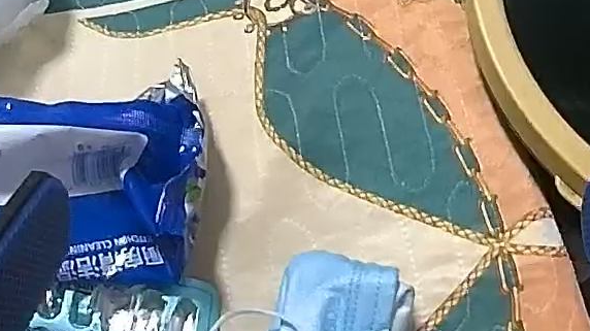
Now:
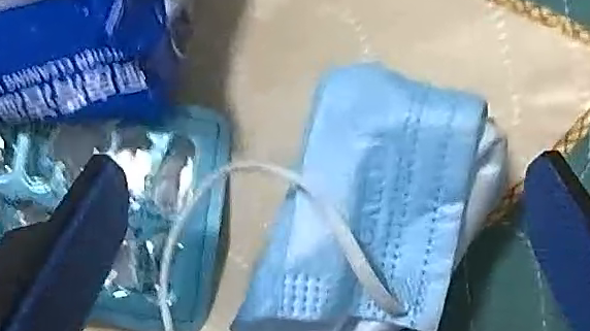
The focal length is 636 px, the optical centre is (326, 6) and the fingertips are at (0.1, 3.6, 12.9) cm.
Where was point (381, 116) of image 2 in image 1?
[335, 278]
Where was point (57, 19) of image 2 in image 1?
[102, 209]
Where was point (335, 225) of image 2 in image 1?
out of view
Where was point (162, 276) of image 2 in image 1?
out of view
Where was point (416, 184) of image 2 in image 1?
[358, 320]
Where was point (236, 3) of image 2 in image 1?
[224, 212]
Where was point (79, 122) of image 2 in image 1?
[112, 284]
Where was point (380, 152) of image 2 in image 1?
[334, 300]
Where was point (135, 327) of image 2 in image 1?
out of view
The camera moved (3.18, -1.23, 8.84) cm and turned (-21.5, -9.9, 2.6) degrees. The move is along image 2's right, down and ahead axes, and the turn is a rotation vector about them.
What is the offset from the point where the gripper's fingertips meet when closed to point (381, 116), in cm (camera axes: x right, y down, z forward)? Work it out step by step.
Match in image 1: (335, 278)
Lens distortion: too large to triangulate
Estimated depth ≈ 14.1 cm
Right of the camera = (x - centre x) · depth / focal length = (381 - 326) · 14.1 / 636 = 1.2 cm
Down from the camera = (y - centre y) · depth / focal length = (116 - 6) · 14.1 / 636 = 2.4 cm
From the fingertips = (right, down, depth) - fingertips = (1.2, 2.4, 14.1) - (0.1, 3.6, 12.9) = (1.1, -1.2, 1.2) cm
Is that point where the fingertips would close? maybe
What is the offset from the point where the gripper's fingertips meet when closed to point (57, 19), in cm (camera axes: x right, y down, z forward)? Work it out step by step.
Match in image 1: (102, 209)
Lens distortion: large, but it has little effect on this depth
Corrected for the turn = (102, 209) rotated by (21.5, 9.9, -2.6) degrees = (231, -33)
Disparity in x = 231 - 57 = 174 px
Pixels from centre = 231 - 326 = -95 px
Depth = (focal length · move right - pixels from centre · move ahead) / disparity = (636 · 3.18 - (-95) · 8.84) / 174 = (2022.48 - (-839.8)) / 174 = 2862.28 / 174 = 16.4 cm
Right of the camera ≈ -7.4 cm
Down from the camera ≈ 0.3 cm
From the fingertips = (right, down, depth) - fingertips = (-7.4, 0.3, 16.4) - (0.1, 3.6, 12.9) = (-7.5, -3.3, 3.5) cm
Is that point where the fingertips would close? no
